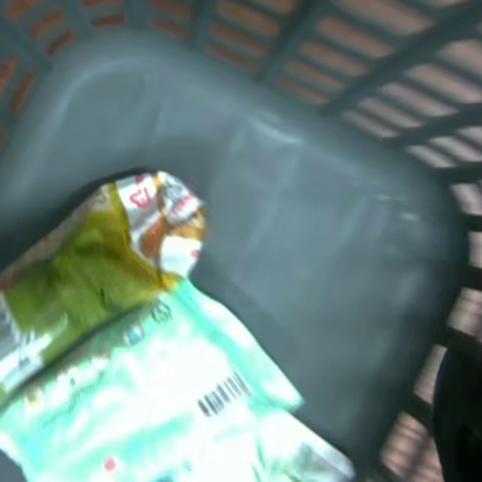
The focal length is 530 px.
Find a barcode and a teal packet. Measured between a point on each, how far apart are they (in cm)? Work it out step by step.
Barcode: pixel (232, 389), depth ≈ 25.0 cm
Teal packet: pixel (170, 381), depth ≈ 24.3 cm
Gap across the image ≈ 3.0 cm
Depth gap = 25.0 - 24.3 = 0.7 cm
Distance = √(gap across the image² + depth gap²) = √(3.0² + 0.7²) = 3.1 cm
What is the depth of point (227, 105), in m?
0.270
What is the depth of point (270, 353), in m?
0.269
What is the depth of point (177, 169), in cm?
27.0
